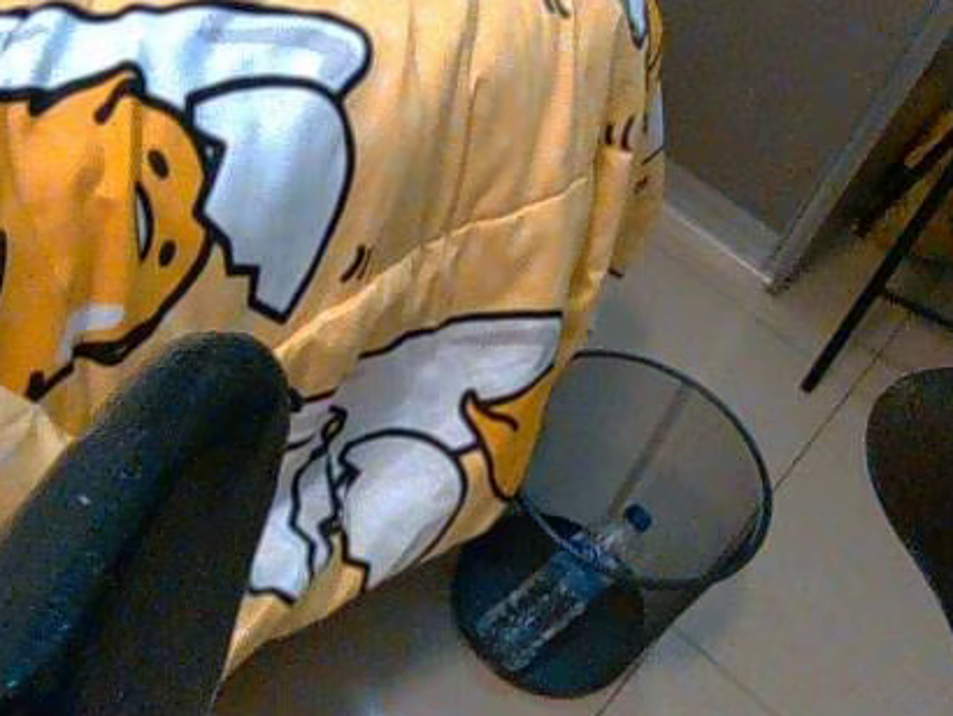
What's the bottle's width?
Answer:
about 5.4 cm
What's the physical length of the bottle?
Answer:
about 20.6 cm
